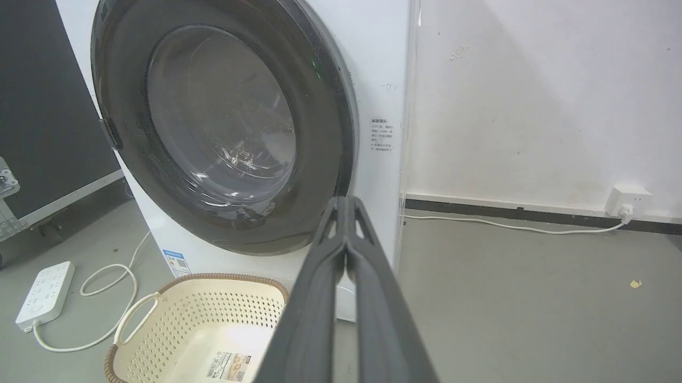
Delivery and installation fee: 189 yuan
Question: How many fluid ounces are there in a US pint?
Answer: There are 16 US fluid ounces in a US pint.

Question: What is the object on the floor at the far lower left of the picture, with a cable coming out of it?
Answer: A white power strip

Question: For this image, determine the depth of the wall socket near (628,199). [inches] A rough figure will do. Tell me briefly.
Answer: In camera coordinates, the wall socket near (628,199) has a depth of 30 inches.

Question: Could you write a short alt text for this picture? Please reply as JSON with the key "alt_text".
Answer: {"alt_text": "A robot gripper in front of a white front-loading washing machine, with a cream laundry basket and a power strip on the grey floor."}

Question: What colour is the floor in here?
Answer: Grey

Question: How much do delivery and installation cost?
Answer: Delivery and installation cost 189 yuan.

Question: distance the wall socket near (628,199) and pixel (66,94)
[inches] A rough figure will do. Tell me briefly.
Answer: The distance separating the wall socket near (628,199) and pixel (66,94) is roughly 77 inches.

